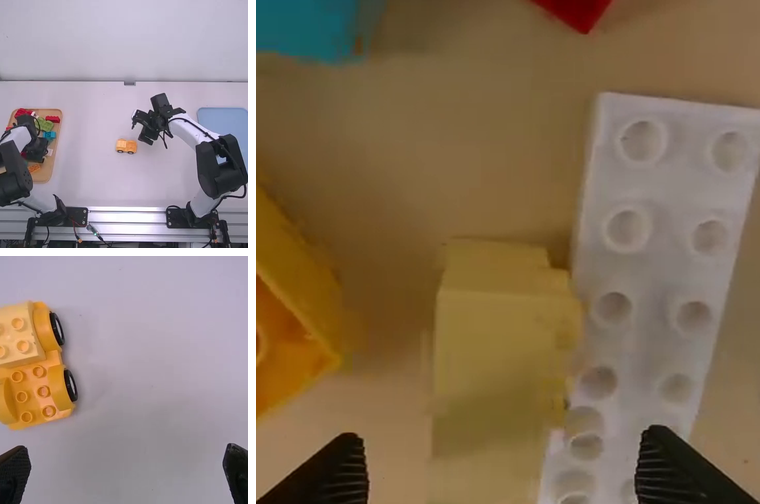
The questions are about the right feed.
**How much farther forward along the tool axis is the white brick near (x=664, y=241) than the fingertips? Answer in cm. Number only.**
2.7

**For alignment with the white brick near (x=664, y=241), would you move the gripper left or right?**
right

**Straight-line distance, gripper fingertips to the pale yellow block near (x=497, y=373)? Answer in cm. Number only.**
1.8

